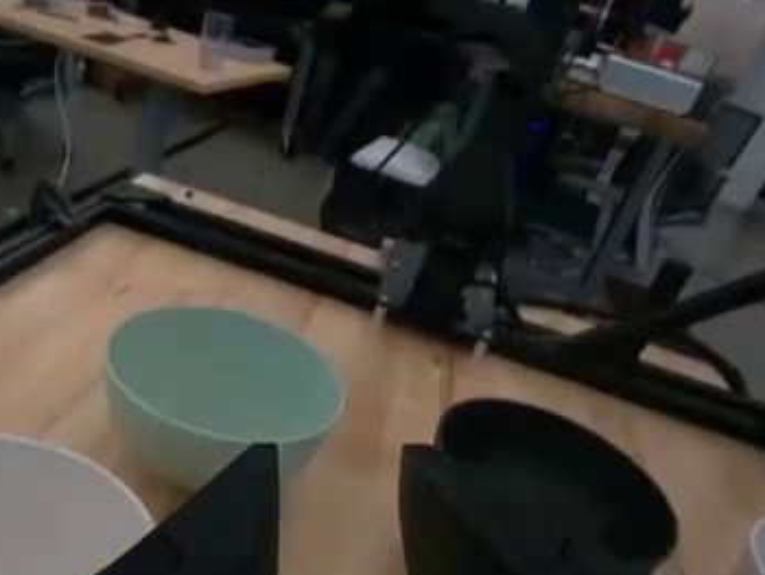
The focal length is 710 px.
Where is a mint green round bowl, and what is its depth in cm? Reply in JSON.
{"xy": [221, 385], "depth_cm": 49.4}
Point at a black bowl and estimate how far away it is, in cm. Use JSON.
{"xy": [560, 477], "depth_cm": 48.7}
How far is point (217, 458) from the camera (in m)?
0.381
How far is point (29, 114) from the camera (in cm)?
355.3
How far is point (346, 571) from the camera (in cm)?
41.9
